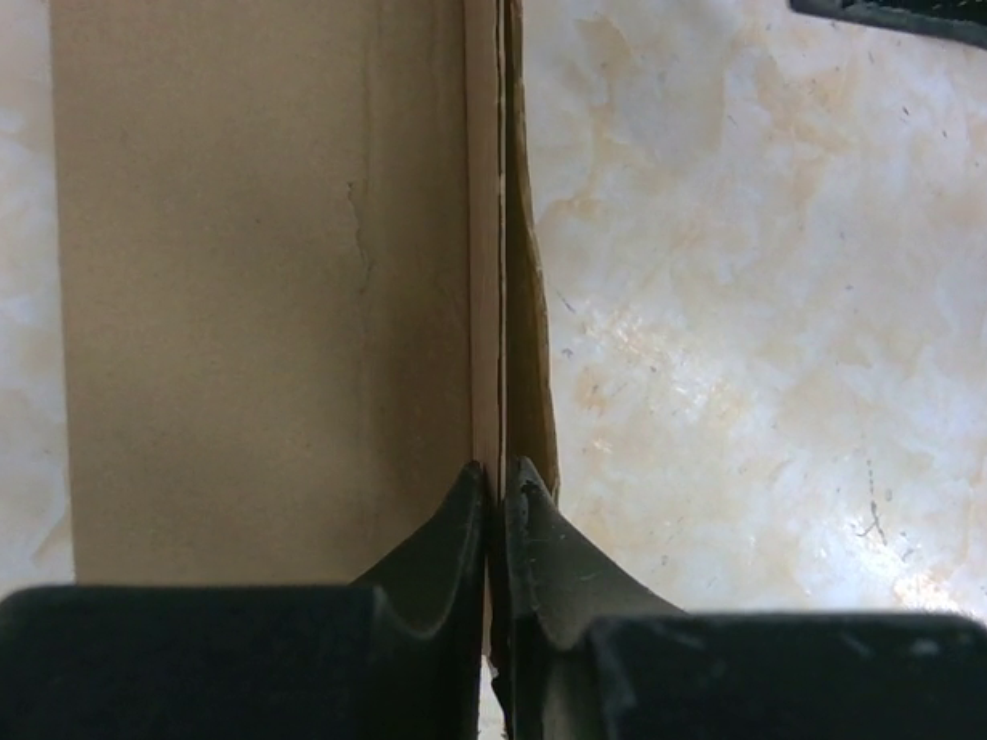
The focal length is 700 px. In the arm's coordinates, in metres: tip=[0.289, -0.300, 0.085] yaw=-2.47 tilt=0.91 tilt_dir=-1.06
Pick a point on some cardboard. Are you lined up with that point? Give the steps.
Cardboard: at (281, 132)
Going straight down, the gripper lands at: (454, 452)
Error right in the image ≈ -0.048 m
Error up in the image ≈ 0.076 m
Image right, in the arm's axes = (cos(yaw), sin(yaw)) = (cos(-2.47), sin(-2.47)) = (-0.783, -0.622)
Image up, in the arm's axes = (-sin(yaw), cos(yaw)) = (0.622, -0.783)
Move = error right × image right + error up × image up = -0.048 × (-0.783, -0.622) + 0.076 × (0.622, -0.783) = (0.085, -0.030) m
Goal = tip + move = (0.289, -0.300) + (0.085, -0.030) = (0.374, -0.330) m
Distance to move = √(0.085² + (-0.030)²) = 0.090 m
Lined up (within 0.02 m)? 0.090 ≥ 0.02, so no
